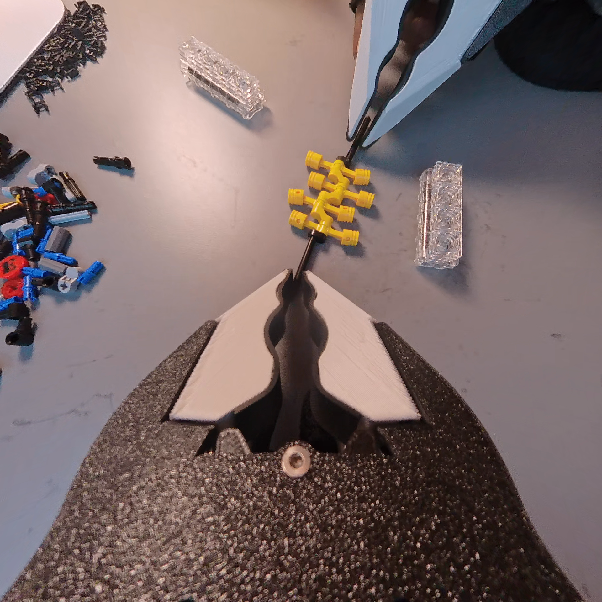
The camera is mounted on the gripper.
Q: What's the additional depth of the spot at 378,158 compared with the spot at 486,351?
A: 3.5 cm
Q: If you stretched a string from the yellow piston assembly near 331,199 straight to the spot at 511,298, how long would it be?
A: 13.0 cm
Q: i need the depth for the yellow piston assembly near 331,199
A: 16.6 cm
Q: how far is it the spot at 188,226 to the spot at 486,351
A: 20.0 cm
